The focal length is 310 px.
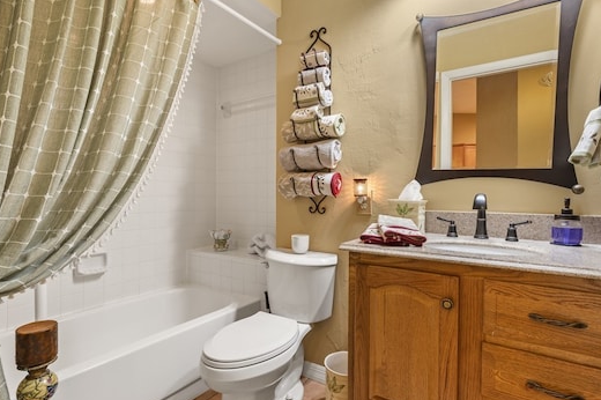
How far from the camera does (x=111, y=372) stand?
1337 millimetres

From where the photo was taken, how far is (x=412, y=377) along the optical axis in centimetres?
107

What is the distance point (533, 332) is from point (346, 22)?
5.79 feet

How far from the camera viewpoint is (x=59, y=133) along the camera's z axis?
1.01 metres

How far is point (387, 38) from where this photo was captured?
5.51 feet

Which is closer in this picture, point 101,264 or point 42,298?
point 42,298

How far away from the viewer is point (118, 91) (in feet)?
3.63

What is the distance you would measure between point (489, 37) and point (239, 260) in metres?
1.92

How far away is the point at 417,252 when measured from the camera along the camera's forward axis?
42.0 inches

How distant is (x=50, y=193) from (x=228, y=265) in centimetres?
142

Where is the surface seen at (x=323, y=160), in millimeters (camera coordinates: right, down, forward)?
(129, -223, 1739)

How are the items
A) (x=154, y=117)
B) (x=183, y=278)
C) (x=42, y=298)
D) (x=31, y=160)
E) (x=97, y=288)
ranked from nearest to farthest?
(x=31, y=160) < (x=154, y=117) < (x=42, y=298) < (x=97, y=288) < (x=183, y=278)

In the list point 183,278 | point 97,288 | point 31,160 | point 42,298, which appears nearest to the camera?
point 31,160

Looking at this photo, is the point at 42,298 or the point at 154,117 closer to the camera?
the point at 154,117

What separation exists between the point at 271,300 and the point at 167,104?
1.15 metres

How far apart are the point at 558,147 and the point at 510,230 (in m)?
0.40

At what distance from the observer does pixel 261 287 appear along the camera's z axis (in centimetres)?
206

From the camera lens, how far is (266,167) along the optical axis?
245 centimetres

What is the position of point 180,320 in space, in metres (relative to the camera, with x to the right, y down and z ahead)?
(-0.91, 0.92, 2.32)

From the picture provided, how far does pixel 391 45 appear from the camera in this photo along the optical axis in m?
1.67

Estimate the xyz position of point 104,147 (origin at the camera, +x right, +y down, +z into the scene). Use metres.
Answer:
(-0.67, -0.18, 1.07)

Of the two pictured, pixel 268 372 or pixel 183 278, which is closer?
pixel 268 372

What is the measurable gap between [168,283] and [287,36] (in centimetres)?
203
